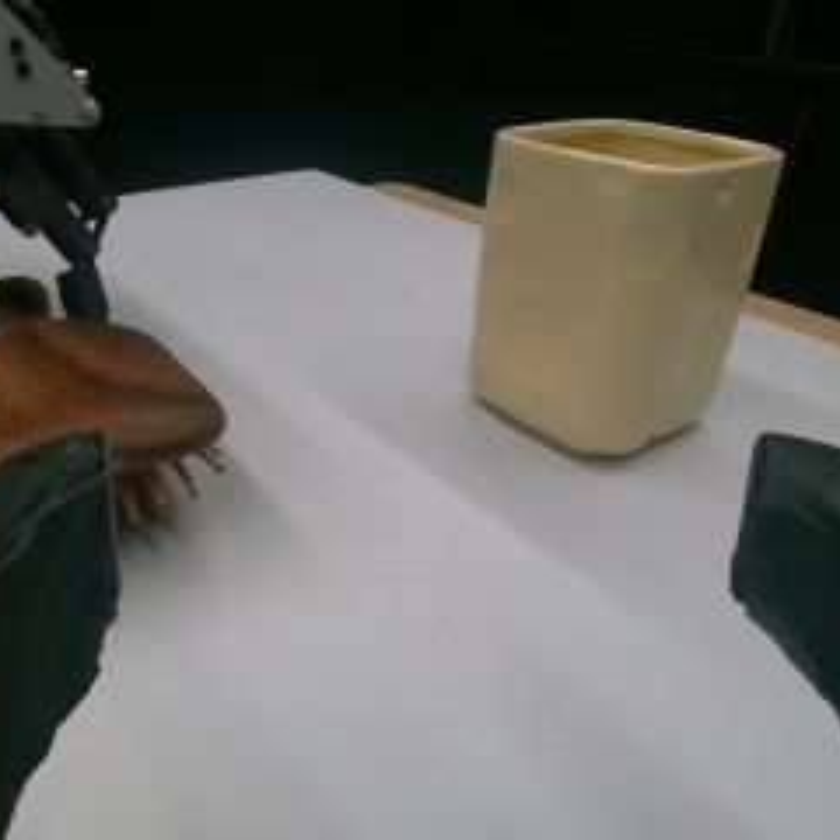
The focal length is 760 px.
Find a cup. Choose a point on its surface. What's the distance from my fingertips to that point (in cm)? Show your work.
Where the fingertips would meet: at (419, 463), depth ≈ 11.2 cm
Cup: at (624, 201), depth ≈ 23.7 cm
Forward = object depth - fingertip depth = 23.7 - 11.2 = 12.5 cm
Right of the fingertips ≈ 7.4 cm
Down from the fingertips ≈ -7.5 cm
Distance = √(forward² + right² + down²) = √(12.5² + 7.4² + (-7.5)²) = 16.3 cm
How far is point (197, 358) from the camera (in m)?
0.357
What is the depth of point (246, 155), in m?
1.267
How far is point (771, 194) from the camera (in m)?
0.265
